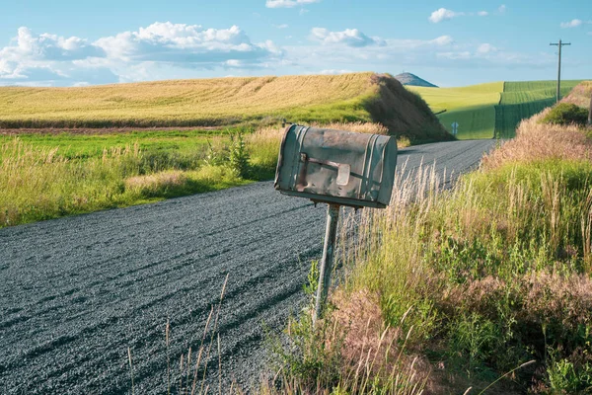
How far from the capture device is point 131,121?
3959cm

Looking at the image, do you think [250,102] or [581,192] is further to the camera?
[250,102]

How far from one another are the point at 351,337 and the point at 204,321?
1.51m

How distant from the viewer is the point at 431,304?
16.4 feet

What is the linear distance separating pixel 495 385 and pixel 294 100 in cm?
4784

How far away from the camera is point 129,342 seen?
16.1ft

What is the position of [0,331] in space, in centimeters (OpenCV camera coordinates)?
(-258, 117, 519)

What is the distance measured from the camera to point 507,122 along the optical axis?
6656cm

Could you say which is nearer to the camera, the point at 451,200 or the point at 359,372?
the point at 359,372

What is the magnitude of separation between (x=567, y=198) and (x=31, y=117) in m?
38.5

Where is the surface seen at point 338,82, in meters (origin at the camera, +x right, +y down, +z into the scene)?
(4.27, -11.44, 59.12)

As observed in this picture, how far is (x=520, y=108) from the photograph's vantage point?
75125 millimetres

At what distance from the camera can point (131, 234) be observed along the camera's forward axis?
9.07 m

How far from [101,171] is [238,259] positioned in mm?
7621

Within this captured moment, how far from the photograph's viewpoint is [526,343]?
5387mm

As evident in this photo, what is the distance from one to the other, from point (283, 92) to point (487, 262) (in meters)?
52.9

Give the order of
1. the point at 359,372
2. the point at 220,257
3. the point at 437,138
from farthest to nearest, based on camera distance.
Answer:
the point at 437,138 > the point at 220,257 > the point at 359,372

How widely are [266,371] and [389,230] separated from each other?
2310 mm

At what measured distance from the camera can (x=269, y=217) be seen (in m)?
10.4

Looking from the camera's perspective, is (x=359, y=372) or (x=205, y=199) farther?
(x=205, y=199)

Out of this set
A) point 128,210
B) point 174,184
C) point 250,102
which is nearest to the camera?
point 128,210

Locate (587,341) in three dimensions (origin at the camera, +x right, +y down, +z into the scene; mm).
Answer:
(2488, 1225, 5070)

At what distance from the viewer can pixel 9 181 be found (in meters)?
11.2
